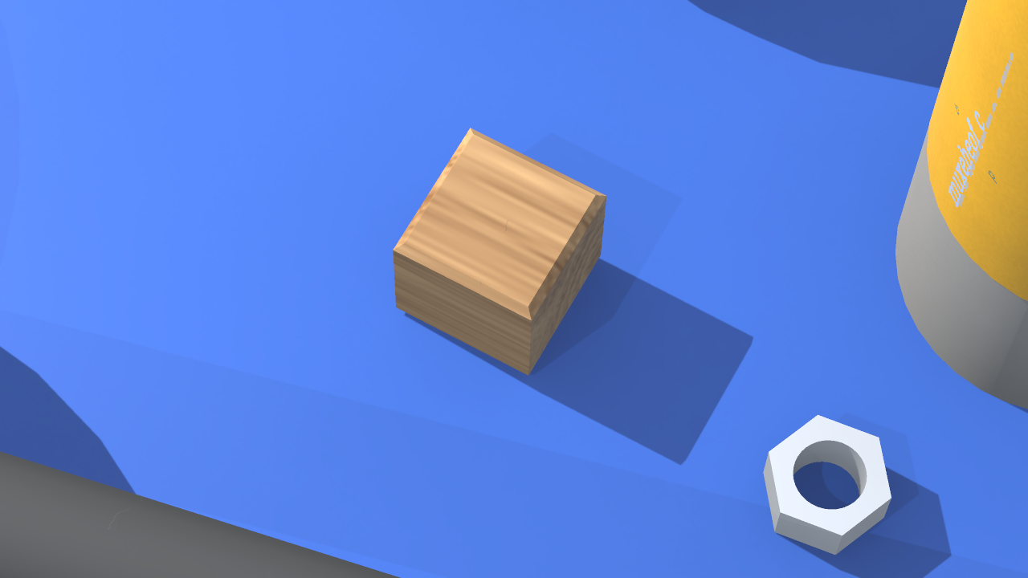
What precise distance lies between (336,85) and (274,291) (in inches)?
1.70

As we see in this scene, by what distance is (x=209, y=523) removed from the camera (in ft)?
1.275

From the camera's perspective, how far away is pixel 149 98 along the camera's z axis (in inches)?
21.23

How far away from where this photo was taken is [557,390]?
0.516m

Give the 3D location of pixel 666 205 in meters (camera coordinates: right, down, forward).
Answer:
(0.028, -0.015, 0.532)

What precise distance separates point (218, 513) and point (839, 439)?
0.108 meters

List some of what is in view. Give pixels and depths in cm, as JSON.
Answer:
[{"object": "nut", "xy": [841, 453], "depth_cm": 50.6}]

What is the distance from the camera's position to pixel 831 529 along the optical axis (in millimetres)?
496

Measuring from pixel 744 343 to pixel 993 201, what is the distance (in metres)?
0.070

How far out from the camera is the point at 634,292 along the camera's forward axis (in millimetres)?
525

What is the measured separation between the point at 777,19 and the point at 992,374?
0.271ft

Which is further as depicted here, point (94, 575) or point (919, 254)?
point (919, 254)

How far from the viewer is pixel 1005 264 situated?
18.73 inches

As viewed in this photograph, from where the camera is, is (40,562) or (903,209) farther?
(903,209)

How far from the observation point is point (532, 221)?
50.0 cm

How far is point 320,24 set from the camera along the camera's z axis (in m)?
0.546

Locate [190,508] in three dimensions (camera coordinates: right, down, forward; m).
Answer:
(-0.056, 0.038, 0.506)
